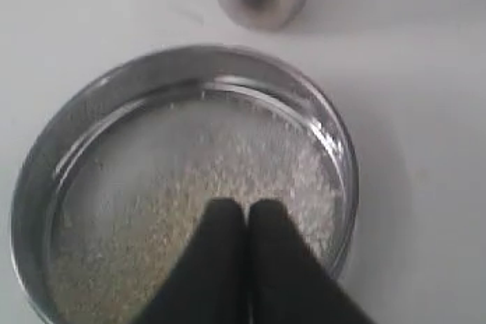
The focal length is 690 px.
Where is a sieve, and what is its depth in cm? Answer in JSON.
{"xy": [186, 183], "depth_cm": 46.0}
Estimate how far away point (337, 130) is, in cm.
42.4
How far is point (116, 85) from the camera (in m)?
0.473
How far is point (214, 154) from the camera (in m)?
0.472
